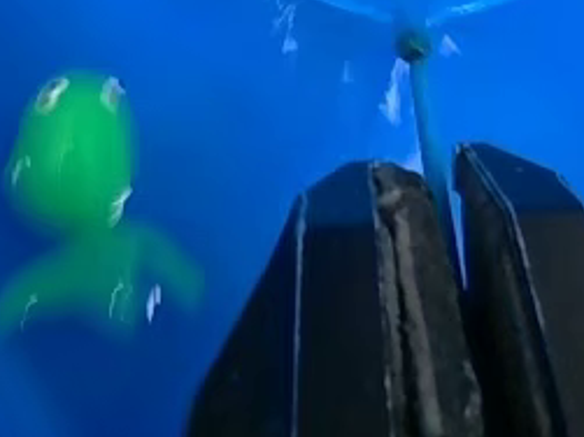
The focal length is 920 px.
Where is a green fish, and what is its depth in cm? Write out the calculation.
Location: (70, 161)
Opposite edges: (70, 73), (70, 235)
Apparent size = 235 - 73 = 162 px
Actual size ≈ 2.4 cm
Distance from the camera = focal length · actual size / apparent size = 920 · 2.4 / 162 = 13.6 cm
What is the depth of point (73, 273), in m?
0.122
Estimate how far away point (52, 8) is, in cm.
14.1
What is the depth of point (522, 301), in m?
0.066
